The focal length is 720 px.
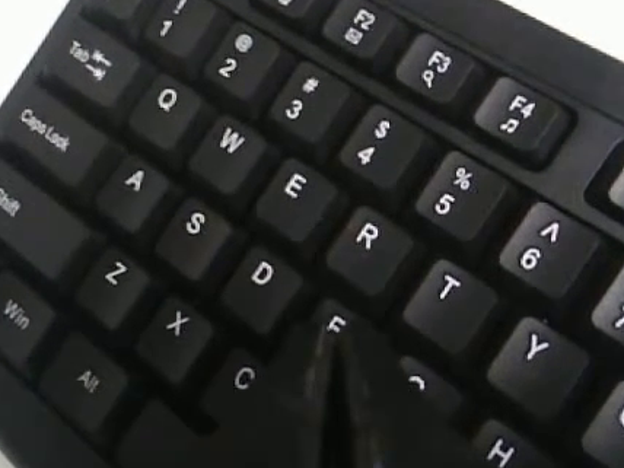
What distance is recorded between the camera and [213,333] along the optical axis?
0.498 feet

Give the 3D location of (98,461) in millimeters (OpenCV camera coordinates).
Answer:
(-46, 49, 159)

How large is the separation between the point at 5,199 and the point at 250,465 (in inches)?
4.91

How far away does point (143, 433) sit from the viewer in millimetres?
153

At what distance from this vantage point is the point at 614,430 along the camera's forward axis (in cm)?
12.6

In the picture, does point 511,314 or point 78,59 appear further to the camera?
point 78,59

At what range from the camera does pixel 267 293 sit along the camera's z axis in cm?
14.9

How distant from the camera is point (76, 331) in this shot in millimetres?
162

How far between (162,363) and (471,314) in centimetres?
6.6

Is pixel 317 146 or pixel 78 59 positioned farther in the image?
pixel 78 59

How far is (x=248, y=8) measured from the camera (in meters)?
0.17

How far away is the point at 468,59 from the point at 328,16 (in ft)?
0.11

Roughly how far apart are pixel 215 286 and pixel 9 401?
0.06 m

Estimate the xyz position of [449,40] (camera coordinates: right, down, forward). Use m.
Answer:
(0.029, -0.040, 0.148)

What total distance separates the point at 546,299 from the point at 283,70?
0.07 metres

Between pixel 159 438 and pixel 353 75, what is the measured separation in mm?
87

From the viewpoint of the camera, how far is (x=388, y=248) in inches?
5.63

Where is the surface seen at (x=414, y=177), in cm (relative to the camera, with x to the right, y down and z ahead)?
(2.1, -1.2, 14.5)

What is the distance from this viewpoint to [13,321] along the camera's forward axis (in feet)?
0.55

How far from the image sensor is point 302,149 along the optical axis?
15.4 centimetres

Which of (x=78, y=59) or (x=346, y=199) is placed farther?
(x=78, y=59)
